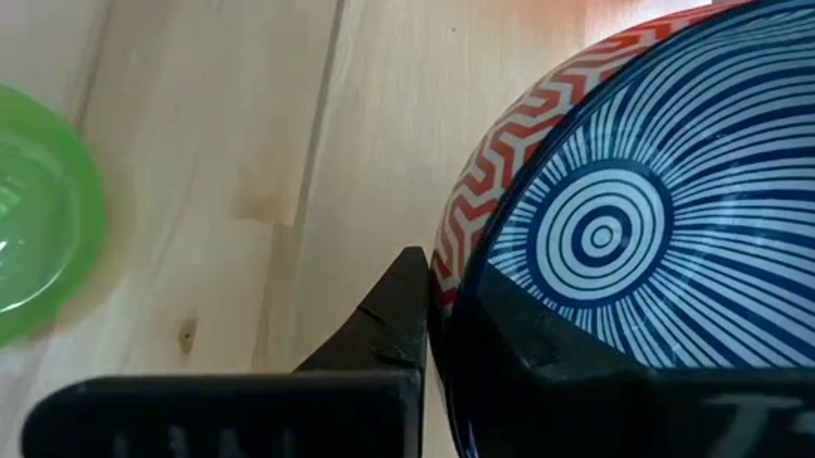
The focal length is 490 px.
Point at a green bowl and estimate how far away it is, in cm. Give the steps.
Pixel: (14, 188)
Edges: (16, 91), (16, 337)
Apparent size = 337 - 91 = 246 px
Real size ≈ 12.1 cm
Distance = focal length · real size / apparent size = 490 · 12.1 / 246 = 24.1 cm
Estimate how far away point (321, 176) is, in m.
0.153
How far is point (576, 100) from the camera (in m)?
0.080
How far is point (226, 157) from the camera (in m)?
0.281
